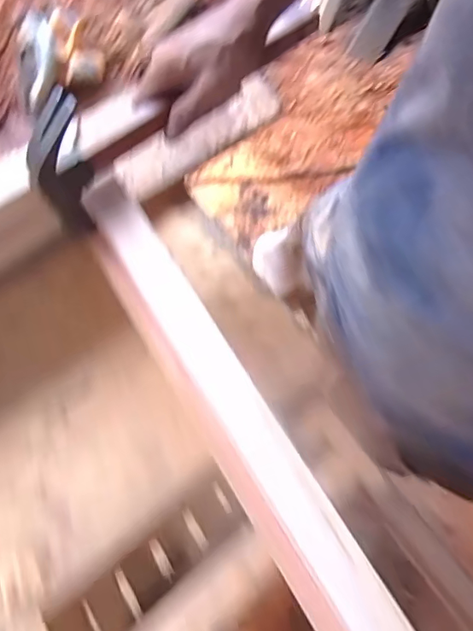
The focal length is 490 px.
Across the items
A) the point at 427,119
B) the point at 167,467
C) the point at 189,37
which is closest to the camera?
the point at 427,119

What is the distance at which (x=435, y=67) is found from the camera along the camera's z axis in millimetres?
243

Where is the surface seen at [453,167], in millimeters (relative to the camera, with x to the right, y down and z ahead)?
(108, -77, 251)

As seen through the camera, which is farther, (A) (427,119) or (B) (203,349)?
(B) (203,349)

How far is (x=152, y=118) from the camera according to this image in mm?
378

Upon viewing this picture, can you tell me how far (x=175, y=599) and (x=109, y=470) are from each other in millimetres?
135

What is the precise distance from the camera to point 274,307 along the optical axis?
0.53 meters

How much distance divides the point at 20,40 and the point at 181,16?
515 millimetres

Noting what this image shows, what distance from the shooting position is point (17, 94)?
52.09 inches

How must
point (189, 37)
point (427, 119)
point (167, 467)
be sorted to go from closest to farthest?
1. point (427, 119)
2. point (189, 37)
3. point (167, 467)

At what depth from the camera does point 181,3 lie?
4.574 ft

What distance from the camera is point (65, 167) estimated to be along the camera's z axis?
1.142 feet

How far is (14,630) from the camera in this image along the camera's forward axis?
1.434 ft

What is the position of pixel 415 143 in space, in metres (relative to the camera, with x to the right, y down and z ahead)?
(0.102, -0.101, 0.280)

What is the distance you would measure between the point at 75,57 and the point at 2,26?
23.3 cm

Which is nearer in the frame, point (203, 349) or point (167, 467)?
point (203, 349)

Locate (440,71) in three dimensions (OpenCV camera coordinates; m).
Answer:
(0.103, -0.125, 0.240)

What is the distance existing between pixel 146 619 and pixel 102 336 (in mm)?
241

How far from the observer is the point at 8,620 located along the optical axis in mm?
436

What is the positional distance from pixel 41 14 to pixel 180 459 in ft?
4.56

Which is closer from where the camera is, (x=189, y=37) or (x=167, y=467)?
(x=189, y=37)

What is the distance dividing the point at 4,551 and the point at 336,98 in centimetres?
141.7

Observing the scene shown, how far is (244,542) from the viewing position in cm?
50.9
